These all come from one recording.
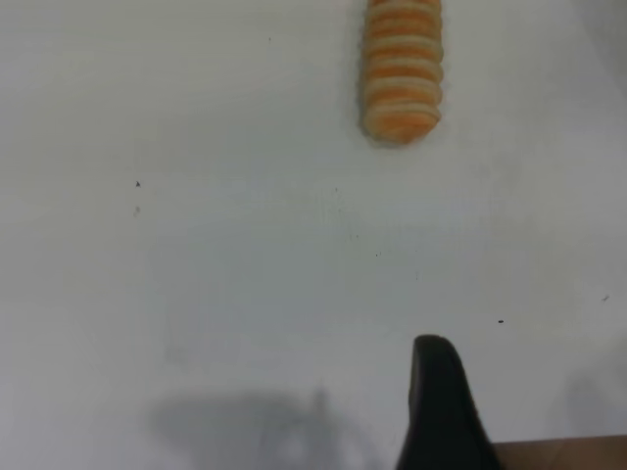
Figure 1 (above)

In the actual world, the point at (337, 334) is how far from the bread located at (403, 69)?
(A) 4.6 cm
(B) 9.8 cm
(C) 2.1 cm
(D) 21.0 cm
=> (D)
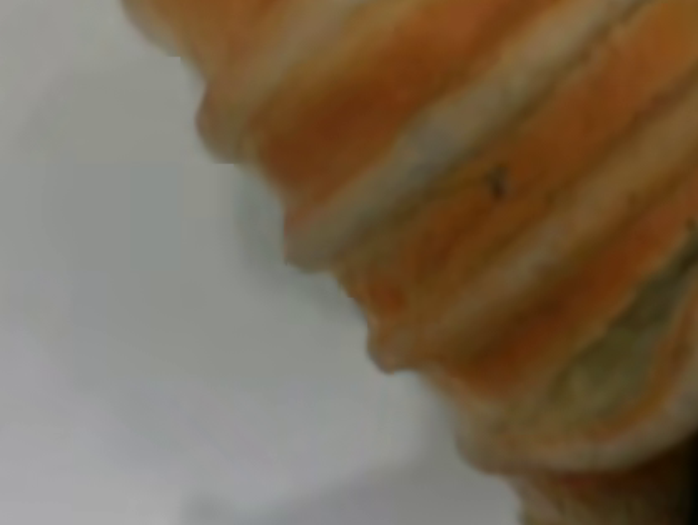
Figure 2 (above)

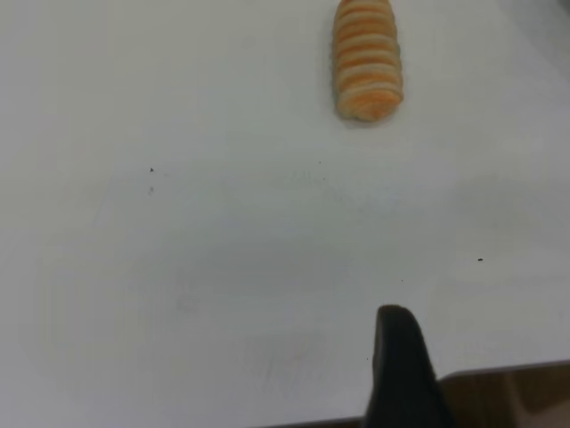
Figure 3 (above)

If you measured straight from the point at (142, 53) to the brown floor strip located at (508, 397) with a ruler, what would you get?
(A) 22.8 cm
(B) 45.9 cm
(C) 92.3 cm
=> (B)
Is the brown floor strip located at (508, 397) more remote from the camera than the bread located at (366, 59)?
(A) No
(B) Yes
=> (A)
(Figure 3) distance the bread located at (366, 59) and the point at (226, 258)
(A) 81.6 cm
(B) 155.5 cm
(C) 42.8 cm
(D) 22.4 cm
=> (D)
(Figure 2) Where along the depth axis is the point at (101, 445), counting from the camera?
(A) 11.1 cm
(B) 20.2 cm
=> (B)
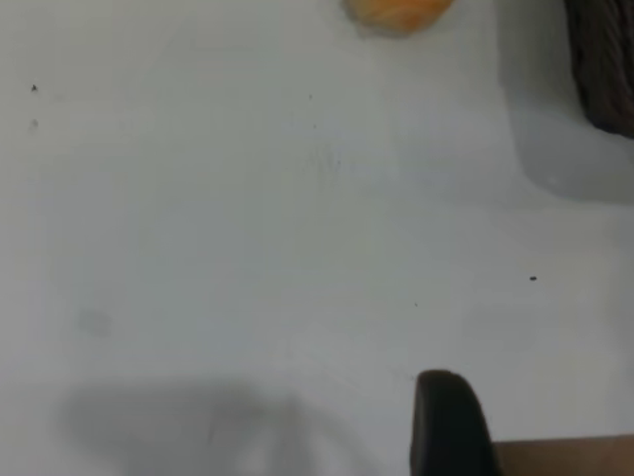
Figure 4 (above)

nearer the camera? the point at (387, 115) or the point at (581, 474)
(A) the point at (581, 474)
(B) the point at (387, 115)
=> (B)
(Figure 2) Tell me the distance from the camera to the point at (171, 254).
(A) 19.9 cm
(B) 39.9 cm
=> (A)
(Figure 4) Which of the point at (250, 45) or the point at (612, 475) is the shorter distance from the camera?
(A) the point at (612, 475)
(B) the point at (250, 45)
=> (B)
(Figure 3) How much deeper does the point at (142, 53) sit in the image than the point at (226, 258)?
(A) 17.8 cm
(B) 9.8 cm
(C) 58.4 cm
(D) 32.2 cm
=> (B)
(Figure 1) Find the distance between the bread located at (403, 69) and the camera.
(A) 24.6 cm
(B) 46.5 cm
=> (B)
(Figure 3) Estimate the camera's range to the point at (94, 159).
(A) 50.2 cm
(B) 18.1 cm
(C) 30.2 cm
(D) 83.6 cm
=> (A)
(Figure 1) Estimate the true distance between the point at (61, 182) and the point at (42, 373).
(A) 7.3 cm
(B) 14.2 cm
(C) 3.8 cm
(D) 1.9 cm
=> (B)
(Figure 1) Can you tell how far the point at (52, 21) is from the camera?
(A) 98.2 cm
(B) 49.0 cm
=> (B)
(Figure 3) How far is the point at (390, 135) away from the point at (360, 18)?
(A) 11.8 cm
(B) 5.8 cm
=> (A)
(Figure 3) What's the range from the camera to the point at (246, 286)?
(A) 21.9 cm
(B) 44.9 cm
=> (B)
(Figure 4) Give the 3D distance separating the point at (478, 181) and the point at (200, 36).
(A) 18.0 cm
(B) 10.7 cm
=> (A)
